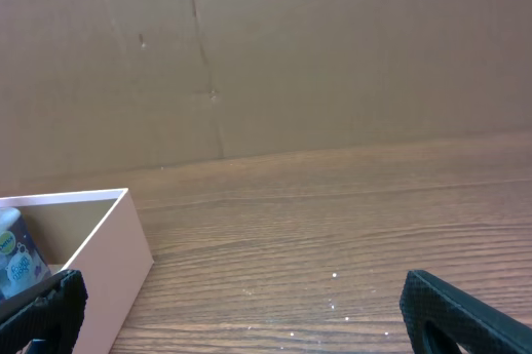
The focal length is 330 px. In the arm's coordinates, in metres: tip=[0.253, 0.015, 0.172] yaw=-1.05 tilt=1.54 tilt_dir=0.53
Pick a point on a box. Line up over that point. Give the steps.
Box: pixel (118, 257)
Going straight down, the gripper lands: below the picture
Error right in the picture ~ -0.139 m
Error up in the picture ~ 0.181 m
Picture right, in the arm's axes = (cos(yaw), sin(yaw)) = (cos(-1.05), sin(-1.05)) = (0.498, -0.867)
Picture up, in the arm's axes = (-sin(yaw), cos(yaw)) = (0.867, 0.498)
Move = error right * picture right + error up * picture up = -0.139 * (0.498, -0.867) + 0.181 * (0.867, 0.498) = (0.088, 0.211) m
New position = tip + move = (0.253, 0.015) + (0.088, 0.211) = (0.341, 0.226) m
Length of the move = sqrt(0.088**2 + 0.211**2) = 0.229 m
Lined up before the move (within 0.02 m)? 0.229 >= 0.02, so no
